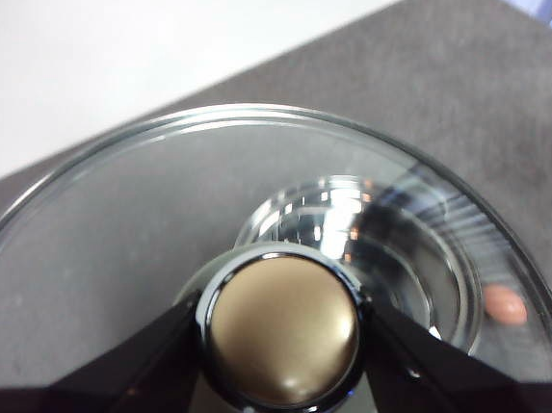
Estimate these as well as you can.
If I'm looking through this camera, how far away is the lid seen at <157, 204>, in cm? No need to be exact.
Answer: 57 centimeters
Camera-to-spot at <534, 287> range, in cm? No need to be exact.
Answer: 18 centimeters
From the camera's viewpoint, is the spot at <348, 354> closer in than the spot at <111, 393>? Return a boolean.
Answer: False
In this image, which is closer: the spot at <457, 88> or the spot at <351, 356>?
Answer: The spot at <351, 356>
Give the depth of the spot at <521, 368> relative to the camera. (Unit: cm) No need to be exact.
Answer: 40 centimeters
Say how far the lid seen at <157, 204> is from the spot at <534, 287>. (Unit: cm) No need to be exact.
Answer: 47 centimeters
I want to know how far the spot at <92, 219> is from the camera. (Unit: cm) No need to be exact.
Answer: 57 centimeters
